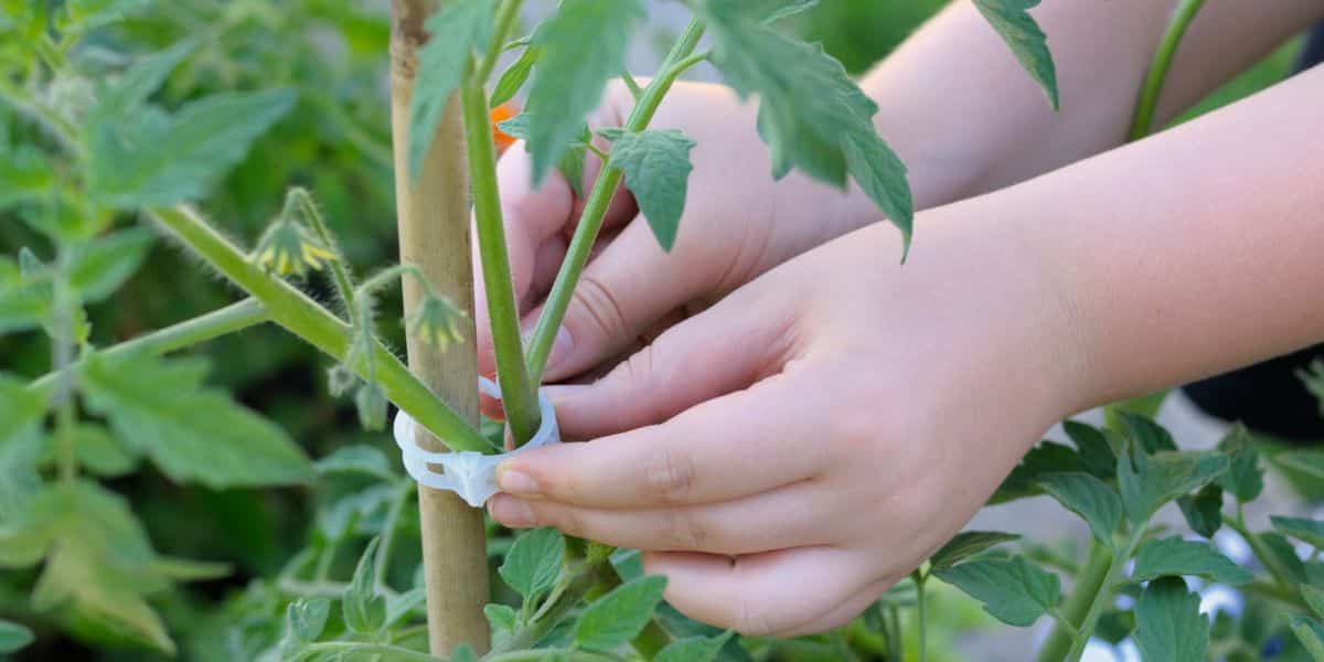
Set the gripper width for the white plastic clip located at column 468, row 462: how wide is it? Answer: around 3.4 cm
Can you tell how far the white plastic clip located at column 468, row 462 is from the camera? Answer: around 51.6 cm
